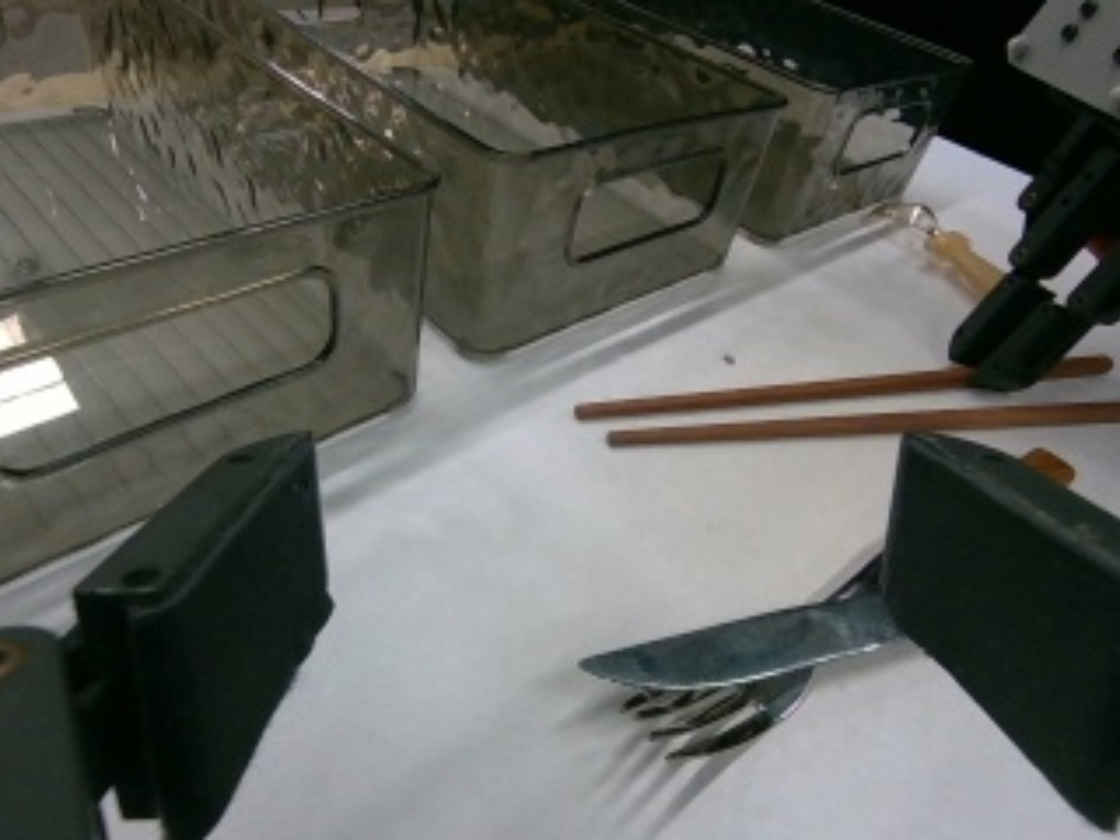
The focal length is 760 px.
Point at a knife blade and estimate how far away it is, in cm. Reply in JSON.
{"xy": [775, 642], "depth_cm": 19.0}
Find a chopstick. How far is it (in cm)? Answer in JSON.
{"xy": [1090, 365], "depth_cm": 33.1}
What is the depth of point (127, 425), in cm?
21.8
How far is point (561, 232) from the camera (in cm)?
25.2
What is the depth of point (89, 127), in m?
0.351
